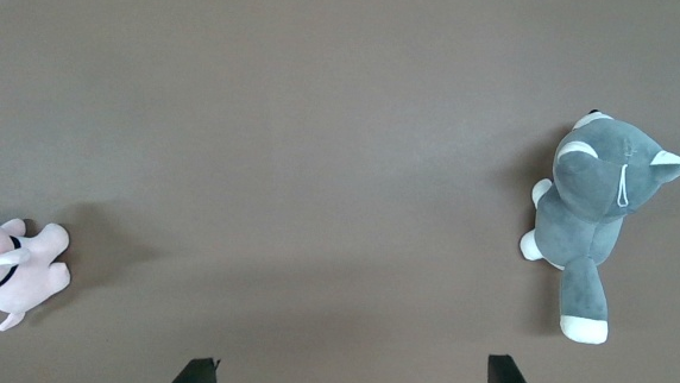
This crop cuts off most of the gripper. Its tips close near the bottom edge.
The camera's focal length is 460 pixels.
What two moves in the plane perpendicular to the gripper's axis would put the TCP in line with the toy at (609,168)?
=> Right 25.6 cm, then up 5.2 cm
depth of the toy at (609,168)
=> Around 49.1 cm
